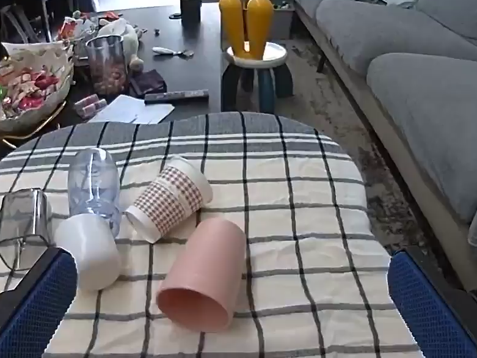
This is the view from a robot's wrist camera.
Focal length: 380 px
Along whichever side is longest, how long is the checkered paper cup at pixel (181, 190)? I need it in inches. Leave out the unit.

4.1

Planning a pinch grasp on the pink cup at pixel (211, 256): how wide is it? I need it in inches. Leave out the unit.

2.6

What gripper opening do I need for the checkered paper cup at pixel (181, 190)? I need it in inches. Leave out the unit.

2.4

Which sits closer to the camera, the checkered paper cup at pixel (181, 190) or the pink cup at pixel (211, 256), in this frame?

pink cup

